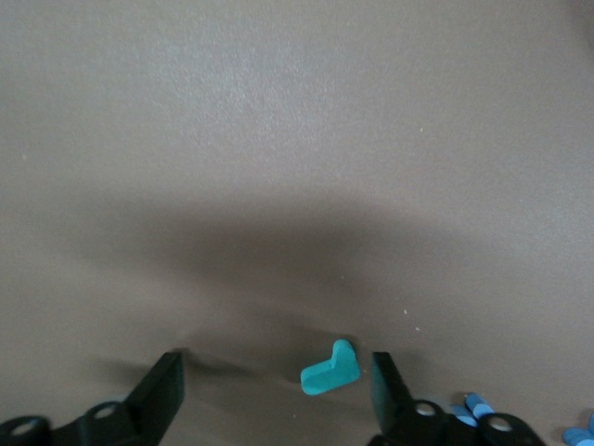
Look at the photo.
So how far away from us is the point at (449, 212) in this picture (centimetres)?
14.9 centimetres

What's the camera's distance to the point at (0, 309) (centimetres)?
14.4 centimetres

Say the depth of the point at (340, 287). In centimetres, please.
15.1 centimetres

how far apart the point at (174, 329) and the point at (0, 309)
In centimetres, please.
6.9 centimetres

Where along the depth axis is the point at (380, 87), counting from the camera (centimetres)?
13.9 centimetres

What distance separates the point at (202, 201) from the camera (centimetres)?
14.2 centimetres

